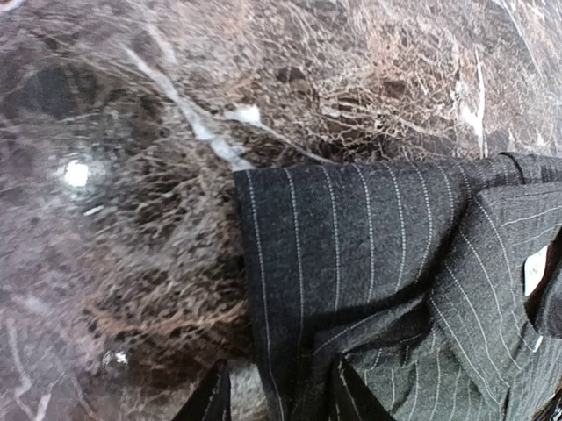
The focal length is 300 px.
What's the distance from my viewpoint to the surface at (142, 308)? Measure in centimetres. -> approx. 9.0 cm
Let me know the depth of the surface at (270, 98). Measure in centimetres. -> approx. 9.7 cm
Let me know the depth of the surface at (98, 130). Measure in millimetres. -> approx. 81 mm
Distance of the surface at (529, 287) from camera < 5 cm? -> no
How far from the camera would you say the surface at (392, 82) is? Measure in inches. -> approx. 4.4 in
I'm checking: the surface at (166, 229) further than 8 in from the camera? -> no
